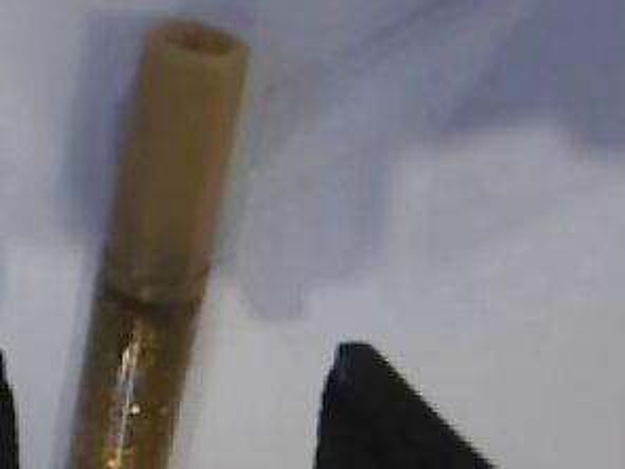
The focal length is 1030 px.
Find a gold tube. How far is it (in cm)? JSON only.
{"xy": [195, 66], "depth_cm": 11.6}
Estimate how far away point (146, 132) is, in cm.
12.0
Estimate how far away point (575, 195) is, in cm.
13.0
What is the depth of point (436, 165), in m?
0.13
